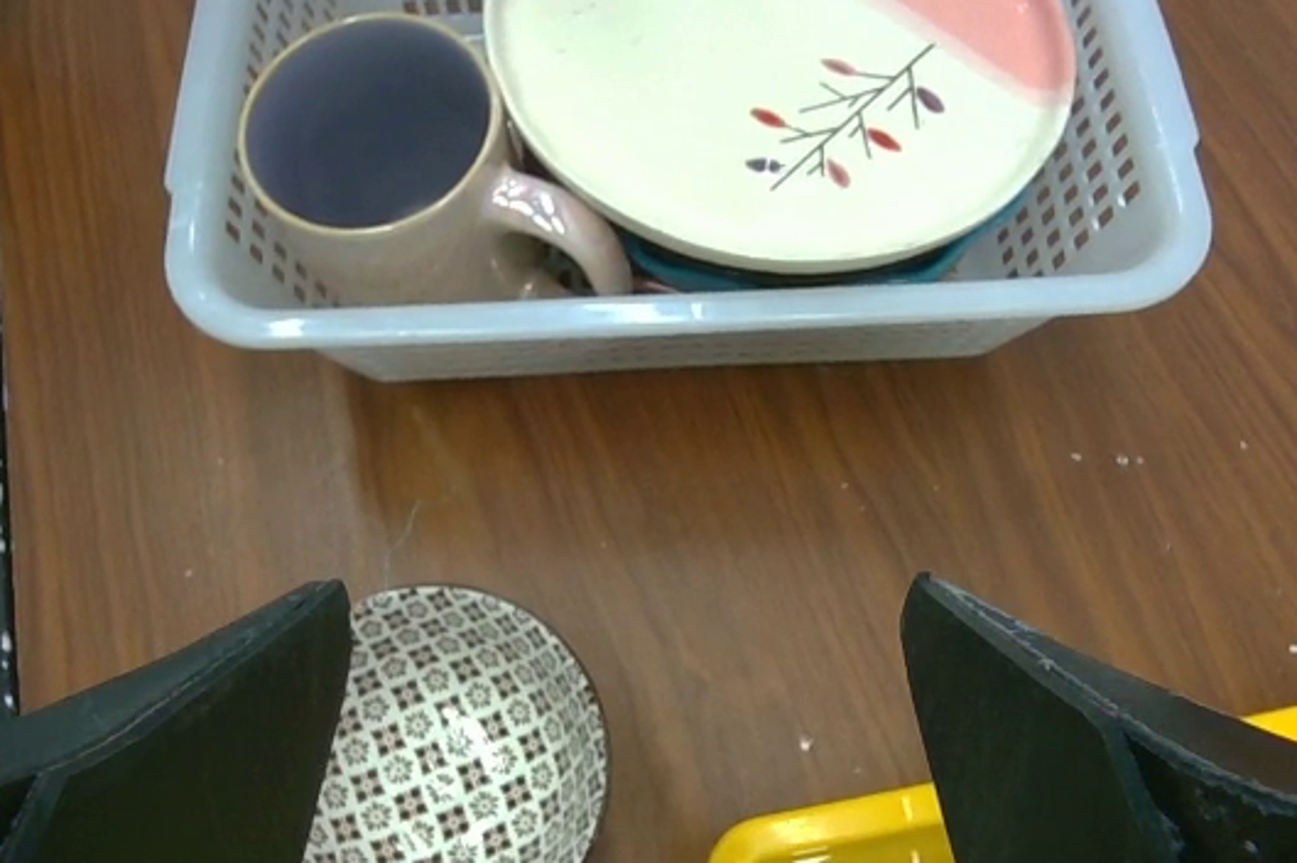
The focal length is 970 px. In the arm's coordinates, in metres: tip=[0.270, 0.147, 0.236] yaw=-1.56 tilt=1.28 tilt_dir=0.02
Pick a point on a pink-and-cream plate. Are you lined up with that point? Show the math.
Pink-and-cream plate: pixel (790, 79)
Going straight down, the gripper lands at: (633, 774)
Offset right in the picture ≈ 0.055 m
Offset up in the picture ≈ 0.221 m
Picture right, in the arm's axes = (cos(yaw), sin(yaw)) = (cos(-1.56), sin(-1.56)) = (0.011, -1.000)
Picture up, in the arm's axes = (-sin(yaw), cos(yaw)) = (1.000, 0.011)
Move = offset right × picture right + offset up × picture up = 0.055 × (0.011, -1.000) + 0.221 × (1.000, 0.011) = (0.222, -0.053) m
New position = tip + move = (0.270, 0.147) + (0.222, -0.053) = (0.492, 0.094) m
Distance to move = √(0.222² + (-0.053)²) = 0.228 m
Lined up (within 0.02 m)? 0.228 ≥ 0.02, so no
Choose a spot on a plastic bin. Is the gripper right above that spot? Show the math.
Plastic bin: pixel (1111, 226)
Going straight down, the gripper lands at: (633, 774)
Offset right in the picture ≈ 0.172 m
Offset up in the picture ≈ 0.179 m
Picture right, in the arm's axes = (cos(yaw), sin(yaw)) = (cos(-1.56), sin(-1.56)) = (0.011, -1.000)
Picture up, in the arm's axes = (-sin(yaw), cos(yaw)) = (1.000, 0.011)
Move = offset right × picture right + offset up × picture up = 0.172 × (0.011, -1.000) + 0.179 × (1.000, 0.011) = (0.181, -0.170) m
New position = tip + move = (0.270, 0.147) + (0.181, -0.170) = (0.451, -0.023) m
Distance to move = √(0.181² + (-0.170)²) = 0.248 m
Lined up (within 0.02 m)? 0.248 ≥ 0.02, so no
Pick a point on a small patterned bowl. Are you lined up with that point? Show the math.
Small patterned bowl: pixel (462, 795)
Going straight down, the gripper lands at: (633, 774)
Offset right in the picture ≈ -0.061 m
Offset up in the picture ≈ -0.008 m
Picture right, in the arm's axes = (cos(yaw), sin(yaw)) = (cos(-1.56), sin(-1.56)) = (0.011, -1.000)
Picture up, in the arm's axes = (-sin(yaw), cos(yaw)) = (1.000, 0.011)
Move = offset right × picture right + offset up × picture up = -0.061 × (0.011, -1.000) + (-0.008) × (1.000, 0.011) = (-0.009, 0.061) m
New position = tip + move = (0.270, 0.147) + (-0.009, 0.061) = (0.261, 0.208) m
Distance to move = √((-0.009)² + 0.061²) = 0.062 m
Lined up (within 0.02 m)? 0.062 ≥ 0.02, so no
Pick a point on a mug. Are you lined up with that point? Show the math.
Mug: pixel (371, 133)
Going straight down, the gripper lands at: (633, 774)
Offset right in the picture ≈ -0.088 m
Offset up in the picture ≈ 0.193 m
Picture right, in the arm's axes = (cos(yaw), sin(yaw)) = (cos(-1.56), sin(-1.56)) = (0.011, -1.000)
Picture up, in the arm's axes = (-sin(yaw), cos(yaw)) = (1.000, 0.011)
Move = offset right × picture right + offset up × picture up = -0.088 × (0.011, -1.000) + 0.193 × (1.000, 0.011) = (0.192, 0.090) m
New position = tip + move = (0.270, 0.147) + (0.192, 0.090) = (0.462, 0.237) m
Distance to move = √(0.192² + 0.090²) = 0.212 m
Lined up (within 0.02 m)? 0.212 ≥ 0.02, so no
